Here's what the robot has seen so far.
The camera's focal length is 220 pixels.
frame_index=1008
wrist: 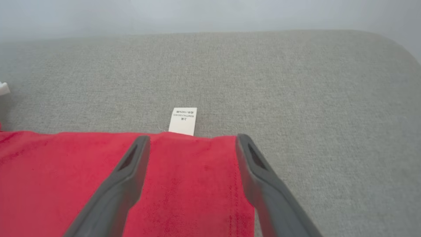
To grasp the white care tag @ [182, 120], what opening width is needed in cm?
2.8 cm wide.

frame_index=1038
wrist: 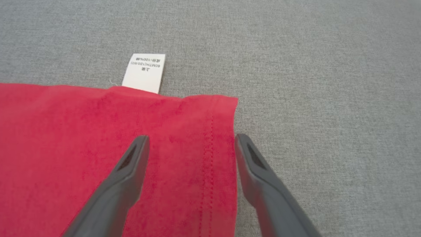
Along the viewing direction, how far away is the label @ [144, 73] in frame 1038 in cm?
Looks like 16.4 cm.

